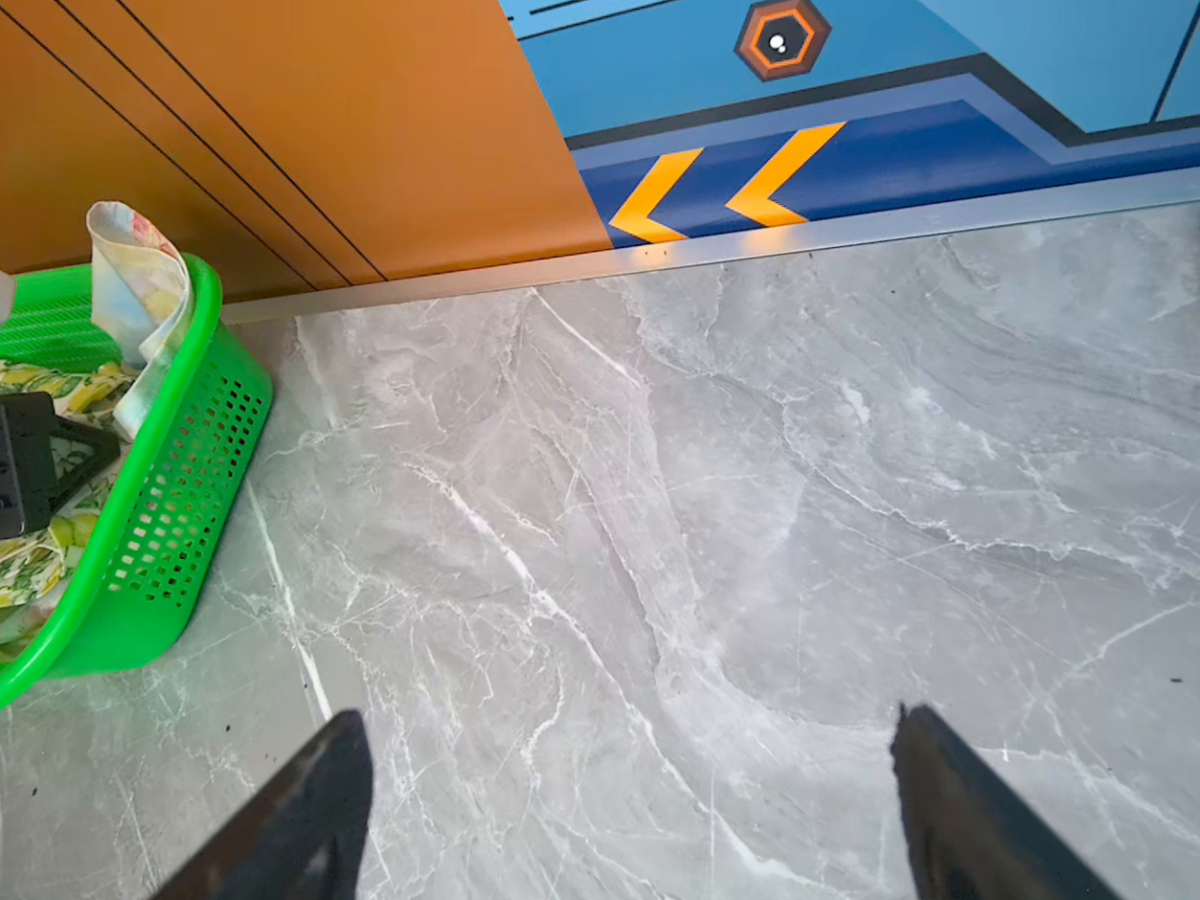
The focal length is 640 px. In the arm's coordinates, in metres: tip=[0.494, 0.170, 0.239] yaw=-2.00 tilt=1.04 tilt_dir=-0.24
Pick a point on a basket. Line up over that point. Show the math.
Basket: pixel (180, 464)
Where the gripper would land: (795, 784)
Error right in the picture ≈ -0.339 m
Error up in the picture ≈ 0.155 m
Picture right, in the arm's axes = (cos(yaw), sin(yaw)) = (cos(-2.00), sin(-2.00)) = (-0.416, -0.909)
Picture up, in the arm's axes = (-sin(yaw), cos(yaw)) = (0.909, -0.416)
Move = error right × picture right + error up × picture up = -0.339 × (-0.416, -0.909) + 0.155 × (0.909, -0.416) = (0.282, 0.244) m
Goal = tip + move = (0.494, 0.170) + (0.282, 0.244) = (0.776, 0.414) m
Distance to move = √(0.282² + 0.244²) = 0.373 m
Lined up to begin with (within 0.02 m)? 0.373 ≥ 0.02, so no
